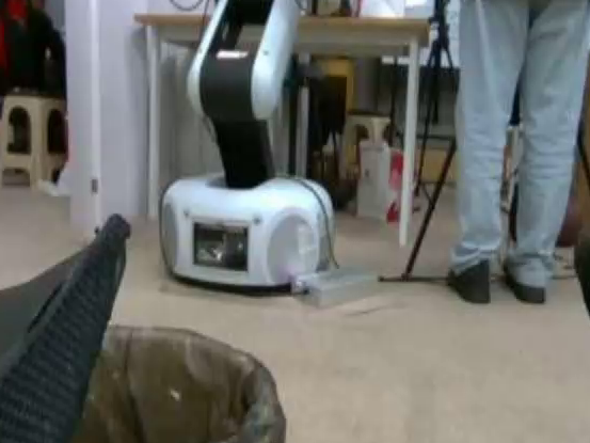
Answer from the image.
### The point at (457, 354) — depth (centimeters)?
116.3 centimeters.

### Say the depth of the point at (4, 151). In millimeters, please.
3033 millimeters.

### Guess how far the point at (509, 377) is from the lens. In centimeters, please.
106.8 centimeters.

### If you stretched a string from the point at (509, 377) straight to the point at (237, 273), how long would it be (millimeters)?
746 millimeters.

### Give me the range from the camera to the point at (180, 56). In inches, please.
107.8 inches.

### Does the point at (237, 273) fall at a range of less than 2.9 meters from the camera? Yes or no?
Yes.

